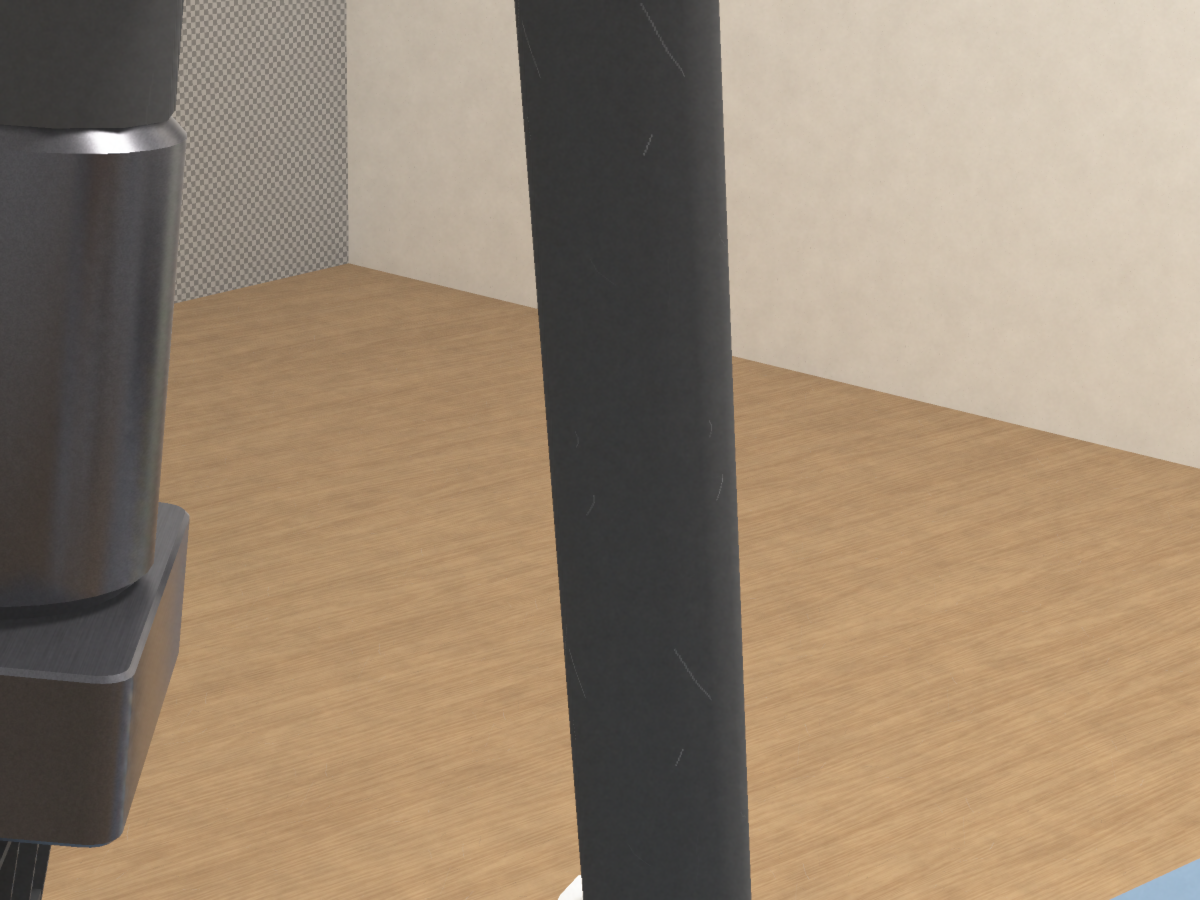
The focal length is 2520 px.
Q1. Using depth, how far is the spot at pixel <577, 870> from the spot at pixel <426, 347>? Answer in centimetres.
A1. 210

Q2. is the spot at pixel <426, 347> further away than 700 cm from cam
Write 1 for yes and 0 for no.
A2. 0

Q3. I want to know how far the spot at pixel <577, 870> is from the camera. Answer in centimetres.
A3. 272

